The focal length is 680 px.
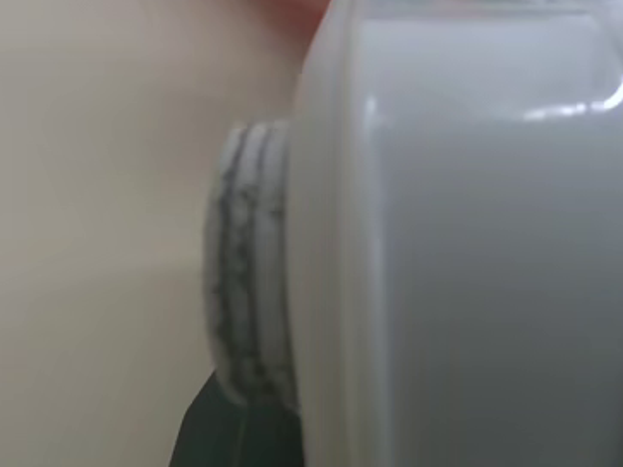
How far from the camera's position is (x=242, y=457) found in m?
0.063

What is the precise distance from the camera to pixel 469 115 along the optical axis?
5.1 centimetres

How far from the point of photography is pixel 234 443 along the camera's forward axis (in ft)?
0.210

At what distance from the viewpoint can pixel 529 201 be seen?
4.8 centimetres

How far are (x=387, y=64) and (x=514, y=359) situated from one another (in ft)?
0.082

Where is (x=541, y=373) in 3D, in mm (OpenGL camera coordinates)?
(17, -10, -48)

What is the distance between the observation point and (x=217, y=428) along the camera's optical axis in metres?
0.067

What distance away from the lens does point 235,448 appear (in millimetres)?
64

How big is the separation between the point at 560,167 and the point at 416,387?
1.9 centimetres

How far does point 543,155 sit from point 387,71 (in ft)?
0.046

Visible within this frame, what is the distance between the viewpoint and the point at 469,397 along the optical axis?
0.048m

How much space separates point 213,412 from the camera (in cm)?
6.9

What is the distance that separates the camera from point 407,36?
5.7 cm

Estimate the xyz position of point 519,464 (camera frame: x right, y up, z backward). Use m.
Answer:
(0.015, -0.017, -0.049)

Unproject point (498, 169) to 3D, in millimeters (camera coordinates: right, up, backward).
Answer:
(14, 5, -49)
